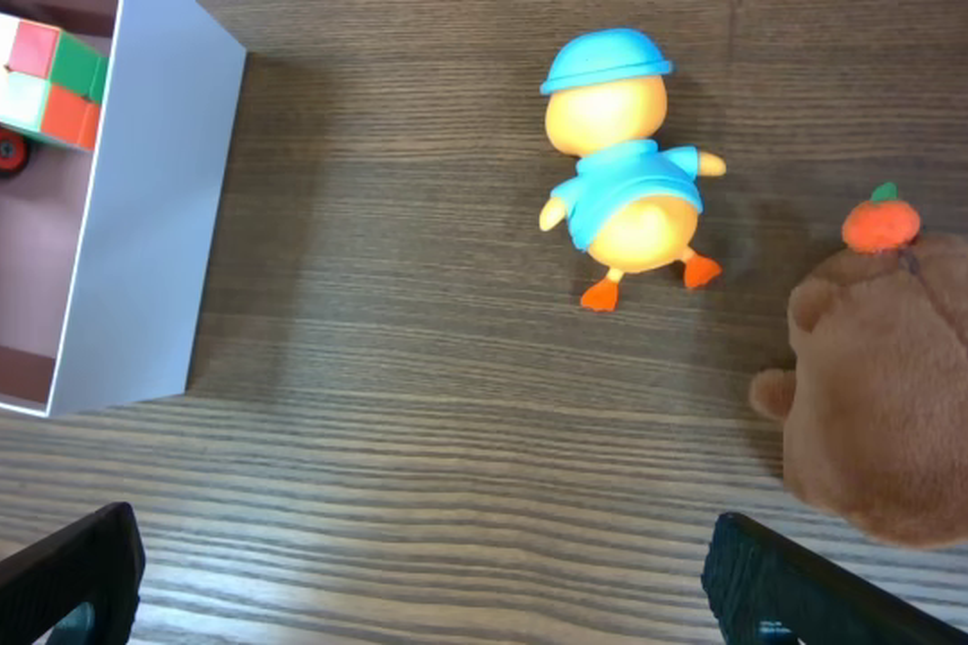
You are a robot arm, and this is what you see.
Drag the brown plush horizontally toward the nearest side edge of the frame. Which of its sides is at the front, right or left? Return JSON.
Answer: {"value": "right"}
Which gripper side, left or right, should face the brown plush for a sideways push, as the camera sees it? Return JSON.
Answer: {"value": "right"}
